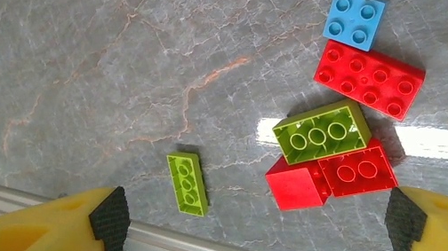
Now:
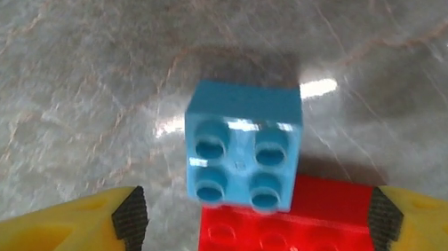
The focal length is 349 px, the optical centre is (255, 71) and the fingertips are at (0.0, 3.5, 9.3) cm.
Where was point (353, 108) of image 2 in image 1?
[414, 16]
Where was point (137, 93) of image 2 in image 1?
out of view
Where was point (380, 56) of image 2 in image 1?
out of view
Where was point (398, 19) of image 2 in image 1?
out of view
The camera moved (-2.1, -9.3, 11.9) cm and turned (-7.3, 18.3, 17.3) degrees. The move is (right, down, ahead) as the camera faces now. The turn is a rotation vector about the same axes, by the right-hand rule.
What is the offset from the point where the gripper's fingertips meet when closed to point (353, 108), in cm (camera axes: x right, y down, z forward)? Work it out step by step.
Match in image 1: (414, 16)
Lens distortion: small
With the camera's turn undone = (414, 16) rotated by (7.3, -18.3, -17.3) degrees = (269, -51)
Parallax in y = -51 - 108 = -159 px
Pixels from centre = -51 - 71 = -122 px
Depth = (focal length × move down - pixels from centre × move ahead) / parallax = (349 × (-9.3) - (-122) × 11.9) / (-159) = (-3245.7 - (-1451.8)) / (-159) = -1793.9 / (-159) = 11.3 cm
Right of the camera = (x - centre x) × depth / focal length = (353 - 255) × 11.3 / 349 = 3.2 cm
Down from the camera = (y - centre y) × depth / focal length = (108 - 71) × 11.3 / 349 = 1.2 cm
From the fingertips = (right, down, depth) - fingertips = (3.2, 1.2, 11.3) - (0.0, 3.5, 9.3) = (3.2, -2.3, 2.0) cm
Would the fingertips close on that exact spot? no
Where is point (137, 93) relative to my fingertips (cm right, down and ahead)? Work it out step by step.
Match in image 1: out of view, so can't triangulate
Estimated depth ≈ 11.4 cm
Right of the camera = (x - centre x) × depth / focal length = (137 - 255) × 11.4 / 349 = -3.9 cm
Down from the camera = (y - centre y) × depth / focal length = (93 - 71) × 11.4 / 349 = 0.7 cm
From the fingertips = (right, down, depth) - fingertips = (-3.9, 0.7, 11.4) - (0.0, 3.5, 9.3) = (-3.9, -2.8, 2.1) cm
Would the fingertips close on that exact spot? no
